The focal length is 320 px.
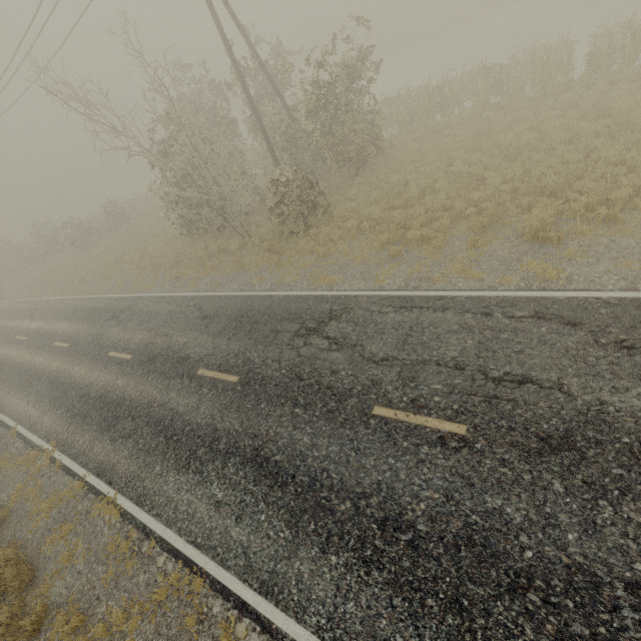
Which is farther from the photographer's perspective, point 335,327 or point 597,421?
point 335,327

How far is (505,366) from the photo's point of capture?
6172 millimetres

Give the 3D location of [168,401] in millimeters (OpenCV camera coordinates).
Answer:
(-4472, 2376, 9445)

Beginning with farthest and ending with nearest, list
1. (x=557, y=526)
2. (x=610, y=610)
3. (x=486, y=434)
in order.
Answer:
1. (x=486, y=434)
2. (x=557, y=526)
3. (x=610, y=610)

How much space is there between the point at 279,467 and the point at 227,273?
10.1m

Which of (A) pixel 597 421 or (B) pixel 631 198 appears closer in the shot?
(A) pixel 597 421

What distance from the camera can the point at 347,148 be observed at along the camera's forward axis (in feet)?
46.4

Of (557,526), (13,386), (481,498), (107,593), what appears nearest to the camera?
(557,526)

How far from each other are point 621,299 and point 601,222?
2974 millimetres

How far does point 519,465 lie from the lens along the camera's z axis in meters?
4.96

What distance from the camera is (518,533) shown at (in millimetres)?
4430

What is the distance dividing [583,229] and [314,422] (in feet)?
26.4

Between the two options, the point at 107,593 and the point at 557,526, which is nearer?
the point at 557,526

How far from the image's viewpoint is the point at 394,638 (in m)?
4.25

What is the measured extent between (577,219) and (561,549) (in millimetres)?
7346

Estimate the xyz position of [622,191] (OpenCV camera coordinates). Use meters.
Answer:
(7.48, -3.19, 7.94)

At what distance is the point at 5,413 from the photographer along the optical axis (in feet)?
43.6

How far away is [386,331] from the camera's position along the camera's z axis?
805 cm

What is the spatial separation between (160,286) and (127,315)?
2316mm

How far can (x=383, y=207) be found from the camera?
41.3ft

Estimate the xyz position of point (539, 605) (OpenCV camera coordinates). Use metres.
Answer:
(2.68, 3.49, 3.92)
